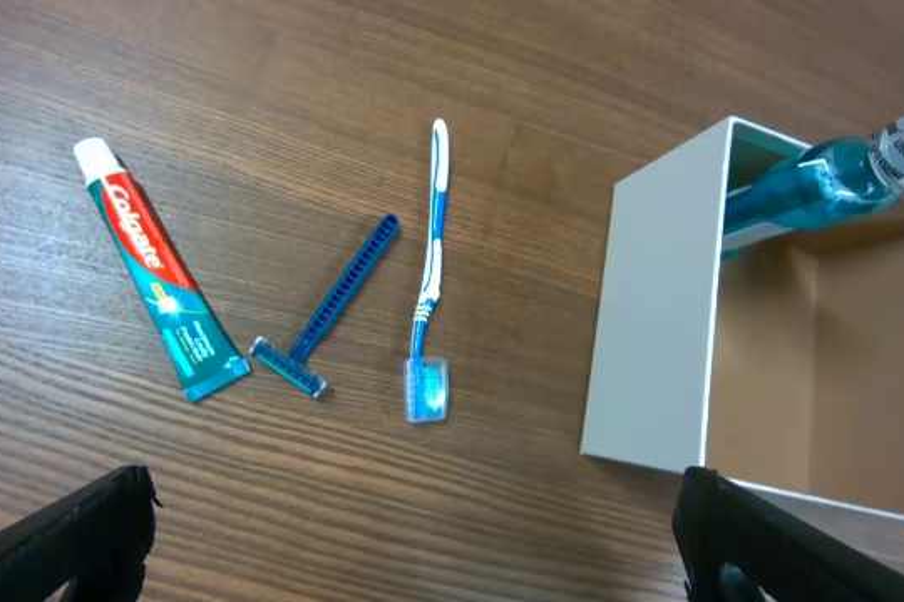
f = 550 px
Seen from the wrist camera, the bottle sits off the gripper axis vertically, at 11 millimeters up.
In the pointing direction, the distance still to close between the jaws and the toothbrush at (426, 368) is 195 millimeters.
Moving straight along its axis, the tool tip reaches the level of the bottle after 175 millimeters.
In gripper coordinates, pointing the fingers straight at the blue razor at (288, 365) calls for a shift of 69 millimeters left and 88 millimeters down.
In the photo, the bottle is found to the right of the gripper.
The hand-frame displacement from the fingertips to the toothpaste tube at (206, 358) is 110 millimeters left, 79 millimeters down and 171 millimeters forward.
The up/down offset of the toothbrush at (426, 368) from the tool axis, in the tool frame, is 101 millimeters down.
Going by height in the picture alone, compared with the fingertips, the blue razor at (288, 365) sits higher.
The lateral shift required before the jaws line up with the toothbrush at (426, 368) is 5 millimeters right.
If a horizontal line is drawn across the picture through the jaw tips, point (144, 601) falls below it.
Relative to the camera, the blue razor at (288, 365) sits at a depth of 294 millimeters.
